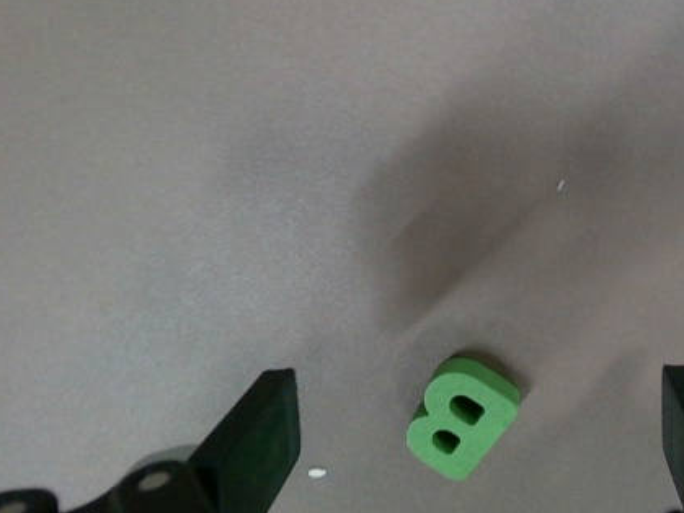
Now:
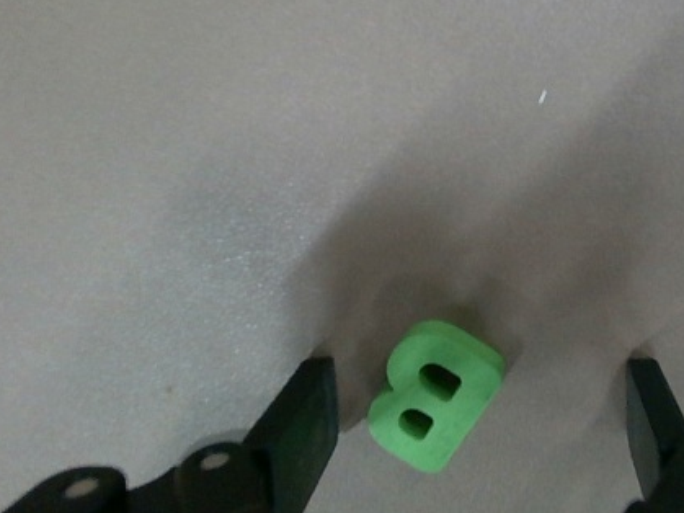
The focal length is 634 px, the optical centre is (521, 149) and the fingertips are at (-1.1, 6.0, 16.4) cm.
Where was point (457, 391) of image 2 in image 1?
[481, 418]
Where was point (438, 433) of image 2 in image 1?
[464, 449]
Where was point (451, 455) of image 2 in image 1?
[473, 467]
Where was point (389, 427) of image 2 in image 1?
[424, 442]
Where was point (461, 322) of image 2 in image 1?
[487, 360]
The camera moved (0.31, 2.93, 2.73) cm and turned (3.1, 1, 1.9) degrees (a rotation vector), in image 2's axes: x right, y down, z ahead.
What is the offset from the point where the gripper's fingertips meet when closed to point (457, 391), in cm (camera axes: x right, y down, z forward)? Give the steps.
Match in image 1: (481, 418)
Lens distortion: small
With the camera's turn undone = (481, 418) rotated by (-3.1, -1, -1.9) degrees = (478, 461)
Shift in y = 461 - 391 = 70 px
Pixels from centre = 461 - 149 = 312 px
Depth = (focal length * move down - pixels from centre * move ahead) / shift = (634 * 2.93 - 312 * 2.73) / 70 = (1857.62 - 851.76) / 70 = 1005.86 / 70 = 14.4 cm
Right of the camera = (x - centre x) * depth / focal length = (457 - 521) * 14.4 / 634 = -1.5 cm
Down from the camera = (y - centre y) * depth / focal length = (391 - 149) * 14.4 / 634 = 5.5 cm
Offset = (right, down, depth) - fingertips = (-1.5, 5.5, 14.4) - (-1.1, 6.0, 16.4) = (-0.4, -0.5, -2.0) cm
Between the fingers? yes
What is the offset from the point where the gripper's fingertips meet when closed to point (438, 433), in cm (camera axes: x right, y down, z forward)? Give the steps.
Match in image 1: (464, 449)
Lens distortion: small
With the camera's turn undone = (464, 449) rotated by (-3.1, -1, -1.9) degrees = (462, 495)
Shift in y = 495 - 433 = 62 px
Pixels from centre = 495 - 149 = 346 px
Depth = (focal length * move down - pixels from centre * move ahead) / shift = (634 * 2.93 - 346 * 2.73) / 62 = (1857.62 - 944.58) / 62 = 913.04 / 62 = 14.7 cm
Right of the camera = (x - centre x) * depth / focal length = (438 - 521) * 14.7 / 634 = -1.9 cm
Down from the camera = (y - centre y) * depth / focal length = (433 - 149) * 14.7 / 634 = 6.6 cm
Offset = (right, down, depth) - fingertips = (-1.9, 6.6, 14.7) - (-1.1, 6.0, 16.4) = (-0.8, 0.6, -1.7) cm
Between the fingers? yes
